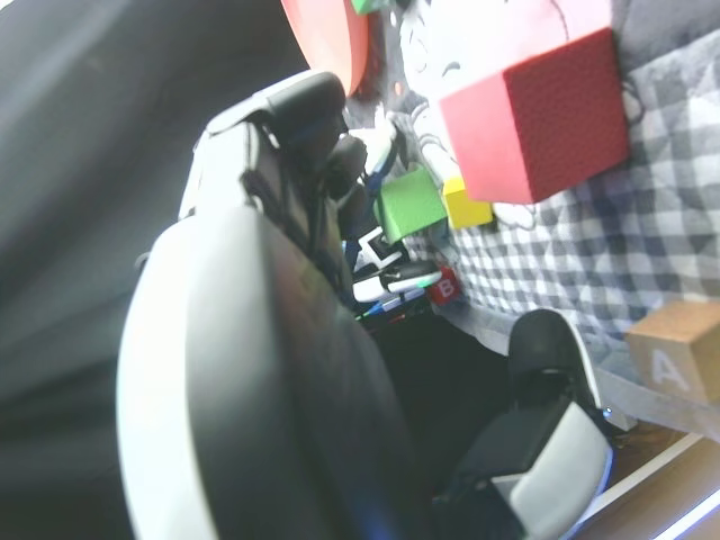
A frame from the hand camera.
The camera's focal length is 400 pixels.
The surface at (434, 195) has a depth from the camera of 32 cm.
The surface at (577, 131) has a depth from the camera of 14 cm.
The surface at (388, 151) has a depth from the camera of 33 cm.
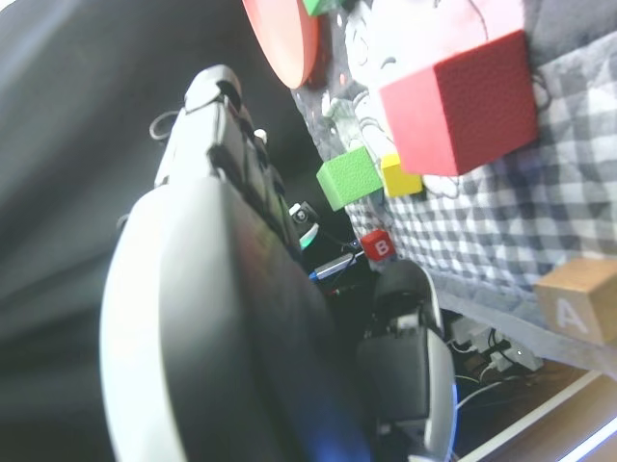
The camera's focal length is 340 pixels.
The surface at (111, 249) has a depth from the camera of 61 cm.
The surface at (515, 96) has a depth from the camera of 14 cm.
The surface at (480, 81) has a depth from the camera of 14 cm.
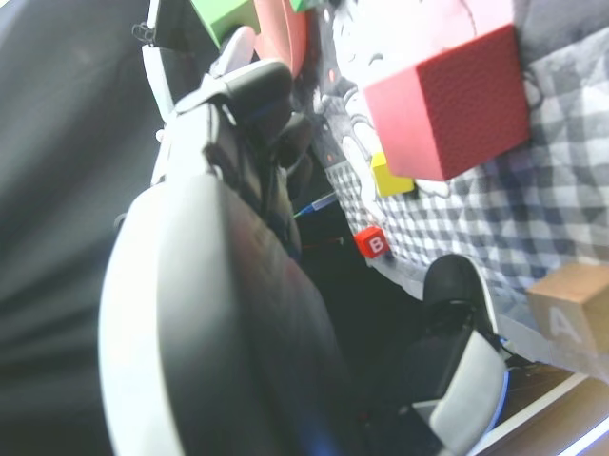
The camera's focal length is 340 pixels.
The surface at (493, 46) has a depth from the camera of 13 cm.
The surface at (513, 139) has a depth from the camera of 14 cm.
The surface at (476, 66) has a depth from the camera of 13 cm.
